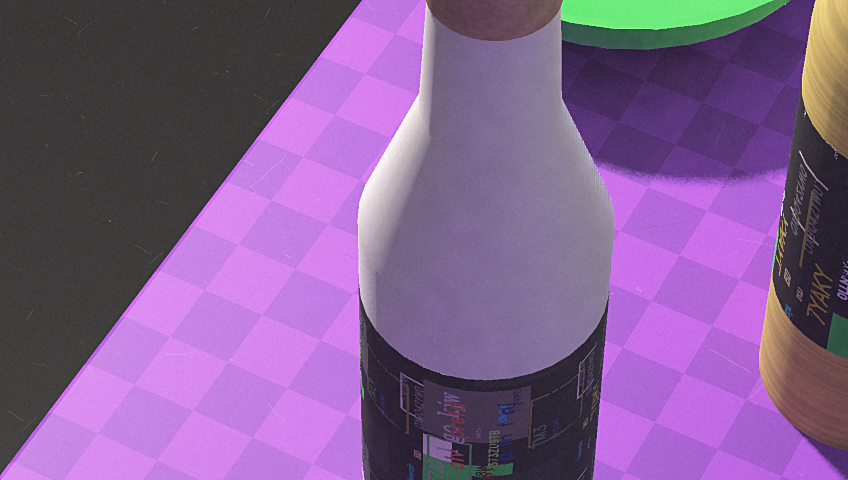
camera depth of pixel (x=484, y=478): 707 millimeters
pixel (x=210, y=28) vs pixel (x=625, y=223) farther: pixel (x=210, y=28)
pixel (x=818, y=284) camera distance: 761 millimeters
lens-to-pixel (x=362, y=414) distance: 730 millimeters
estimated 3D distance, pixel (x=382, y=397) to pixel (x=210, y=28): 1521 millimeters
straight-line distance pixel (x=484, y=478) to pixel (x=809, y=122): 122 millimeters
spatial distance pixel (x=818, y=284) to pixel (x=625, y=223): 106 millimeters
